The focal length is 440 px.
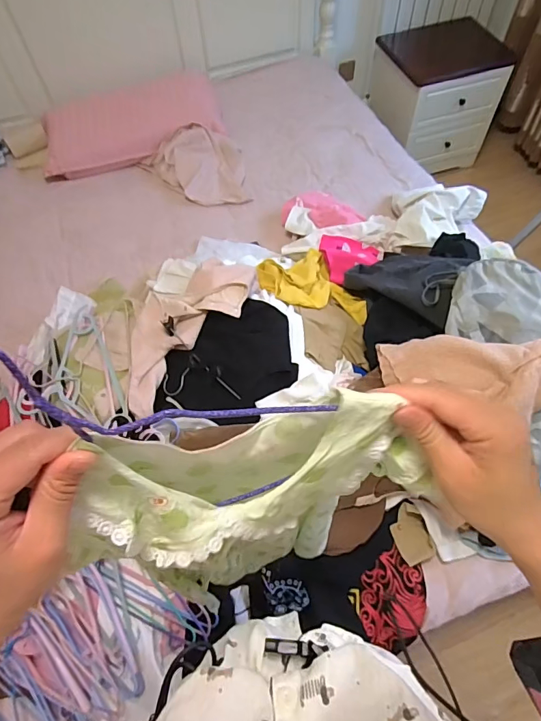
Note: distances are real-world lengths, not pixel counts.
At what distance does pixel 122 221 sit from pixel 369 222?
793 mm

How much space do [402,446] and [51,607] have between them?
2.713 feet

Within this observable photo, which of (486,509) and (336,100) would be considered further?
(336,100)

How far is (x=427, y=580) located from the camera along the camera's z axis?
2.876 feet

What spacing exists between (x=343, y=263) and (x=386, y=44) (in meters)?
1.283

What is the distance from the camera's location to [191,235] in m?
1.393

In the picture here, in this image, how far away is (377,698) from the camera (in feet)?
1.091

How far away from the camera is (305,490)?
32.2cm

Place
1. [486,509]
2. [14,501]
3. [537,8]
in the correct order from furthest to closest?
[537,8] > [486,509] > [14,501]

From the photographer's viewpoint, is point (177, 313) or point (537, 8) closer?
point (177, 313)

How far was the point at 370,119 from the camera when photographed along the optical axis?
1.681 m

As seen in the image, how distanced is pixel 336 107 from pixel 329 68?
30.0 cm

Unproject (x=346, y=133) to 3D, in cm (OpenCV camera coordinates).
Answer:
(28.1, -83.8, 160.9)

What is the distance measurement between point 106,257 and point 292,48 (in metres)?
1.234

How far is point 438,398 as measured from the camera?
281mm

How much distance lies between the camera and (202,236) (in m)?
1.385

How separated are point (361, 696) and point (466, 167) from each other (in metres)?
2.345

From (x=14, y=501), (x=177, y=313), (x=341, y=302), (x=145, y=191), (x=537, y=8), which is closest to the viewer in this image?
(x=14, y=501)

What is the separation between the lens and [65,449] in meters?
0.250

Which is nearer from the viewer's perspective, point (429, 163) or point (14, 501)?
point (14, 501)

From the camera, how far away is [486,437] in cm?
27.0

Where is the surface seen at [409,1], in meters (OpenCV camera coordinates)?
(0.582, -1.502, 1.823)

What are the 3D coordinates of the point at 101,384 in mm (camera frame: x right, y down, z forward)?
(-359, 51, 924)
